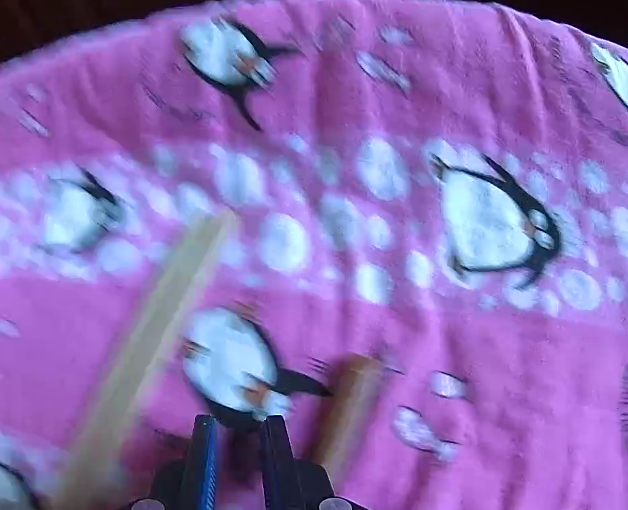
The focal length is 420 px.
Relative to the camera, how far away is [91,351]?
145 millimetres

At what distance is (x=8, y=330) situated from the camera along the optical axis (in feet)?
0.511

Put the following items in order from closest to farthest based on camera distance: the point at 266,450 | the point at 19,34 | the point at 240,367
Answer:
the point at 266,450, the point at 240,367, the point at 19,34

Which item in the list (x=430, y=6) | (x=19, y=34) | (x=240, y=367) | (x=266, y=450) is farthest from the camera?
(x=19, y=34)

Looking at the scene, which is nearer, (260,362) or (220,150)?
(260,362)

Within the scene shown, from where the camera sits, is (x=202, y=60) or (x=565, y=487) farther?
(x=202, y=60)

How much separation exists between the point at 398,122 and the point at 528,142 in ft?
0.184

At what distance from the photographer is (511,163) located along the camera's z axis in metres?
0.155

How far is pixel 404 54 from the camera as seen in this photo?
0.161 m

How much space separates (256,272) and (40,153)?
0.156 meters

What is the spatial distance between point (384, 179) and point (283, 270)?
0.055 metres

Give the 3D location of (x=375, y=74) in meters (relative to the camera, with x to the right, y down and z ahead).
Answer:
(0.029, -0.077, 0.164)

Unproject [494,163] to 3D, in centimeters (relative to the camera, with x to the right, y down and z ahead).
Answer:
(7.4, -3.9, 15.6)

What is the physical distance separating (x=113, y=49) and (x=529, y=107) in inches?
7.90

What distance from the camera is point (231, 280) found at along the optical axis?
0.155 meters

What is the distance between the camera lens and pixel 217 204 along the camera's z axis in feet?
0.574

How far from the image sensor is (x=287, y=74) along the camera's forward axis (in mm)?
170

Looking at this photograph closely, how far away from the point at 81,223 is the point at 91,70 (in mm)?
86

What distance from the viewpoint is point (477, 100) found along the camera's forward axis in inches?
6.18

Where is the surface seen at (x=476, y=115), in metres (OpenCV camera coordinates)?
(0.069, -0.059, 0.157)

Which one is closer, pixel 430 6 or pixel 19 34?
pixel 430 6

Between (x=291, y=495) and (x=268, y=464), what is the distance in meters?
0.013

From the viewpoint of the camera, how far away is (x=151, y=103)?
0.182 m
